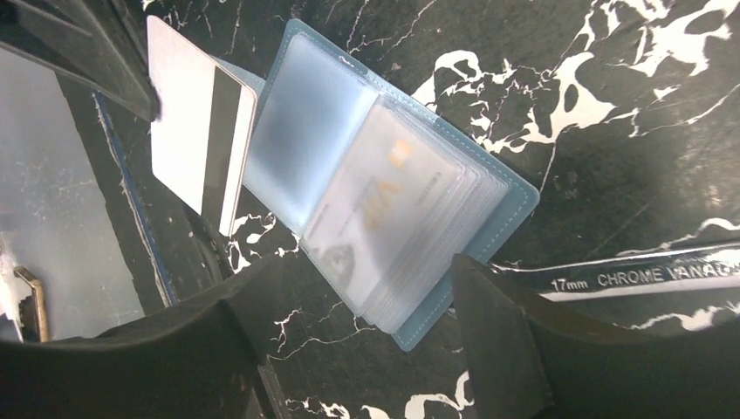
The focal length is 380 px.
Q: Measuring each object's horizontal distance from the right edge of the image, which is closer, the pale grey credit card near (x=393, y=178) or the white credit card near (x=202, y=127)?
A: the pale grey credit card
Q: If the pale grey credit card near (x=393, y=178) were stacked directly on top of the white credit card near (x=202, y=127), which way would the pale grey credit card near (x=393, y=178) have to shift sideways in the image: left or right?
A: left
